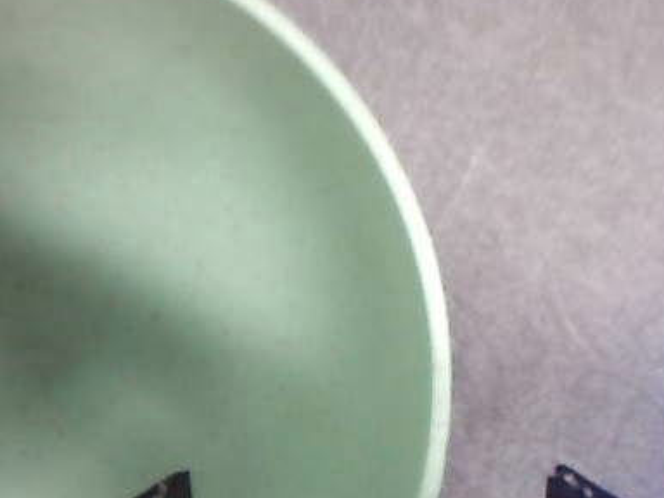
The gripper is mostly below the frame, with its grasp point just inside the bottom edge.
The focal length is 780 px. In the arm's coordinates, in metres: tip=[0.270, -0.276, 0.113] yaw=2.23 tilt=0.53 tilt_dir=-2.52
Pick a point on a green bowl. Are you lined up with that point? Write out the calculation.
Green bowl: pixel (64, 265)
Spot straight below the gripper: (369, 493)
Offset right in the image ~ -0.079 m
Offset up in the image ~ 0.058 m
Image right, in the arm's axes = (cos(yaw), sin(yaw)) = (cos(2.23), sin(2.23)) = (-0.612, 0.790)
Image up, in the arm's axes = (-sin(yaw), cos(yaw)) = (-0.790, -0.612)
Move = offset right * image right + offset up * image up = -0.079 * (-0.612, 0.790) + 0.058 * (-0.790, -0.612) = (0.003, -0.098) m
Goal = tip + move = (0.270, -0.276) + (0.003, -0.098) = (0.273, -0.374) m
Length of the move = sqrt(0.003**2 + (-0.098)**2) = 0.098 m
Lined up (within 0.02 m)? 0.098 >= 0.02, so no
